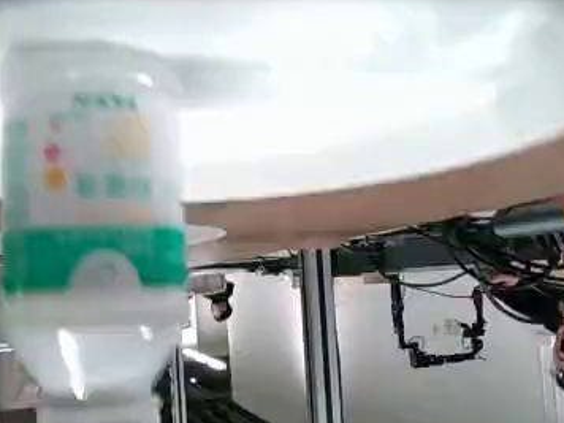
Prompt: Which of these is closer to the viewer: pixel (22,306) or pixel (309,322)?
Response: pixel (22,306)

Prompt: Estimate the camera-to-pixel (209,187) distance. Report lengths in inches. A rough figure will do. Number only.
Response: 9

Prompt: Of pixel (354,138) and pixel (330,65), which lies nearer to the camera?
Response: pixel (330,65)

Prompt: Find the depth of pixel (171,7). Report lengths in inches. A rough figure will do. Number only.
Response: 5

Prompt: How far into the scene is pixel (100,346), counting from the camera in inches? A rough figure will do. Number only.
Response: 5

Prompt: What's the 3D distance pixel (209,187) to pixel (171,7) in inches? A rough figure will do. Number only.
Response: 5

